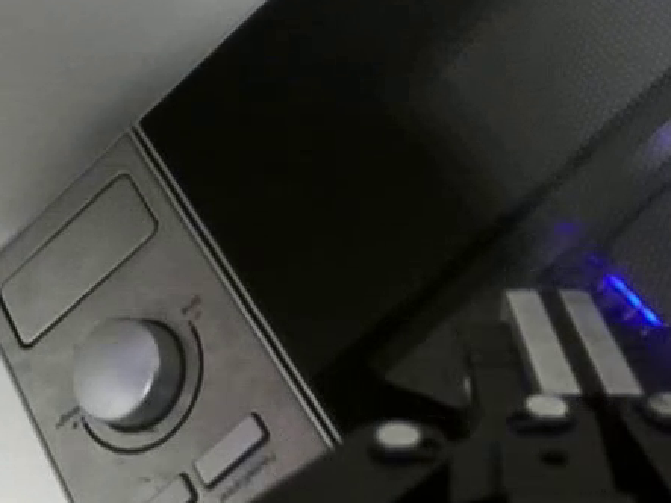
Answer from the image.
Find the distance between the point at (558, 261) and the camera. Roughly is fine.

Estimated at 0.27m.

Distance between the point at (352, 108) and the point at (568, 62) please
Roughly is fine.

I'd say 0.06m.

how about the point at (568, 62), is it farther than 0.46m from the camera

No

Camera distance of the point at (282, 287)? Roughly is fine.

The camera is 0.29m from the point at (282, 287).

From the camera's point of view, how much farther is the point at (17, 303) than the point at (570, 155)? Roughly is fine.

That's about 0.06m.

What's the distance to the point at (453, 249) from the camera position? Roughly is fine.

The point at (453, 249) sits about 0.28m away.

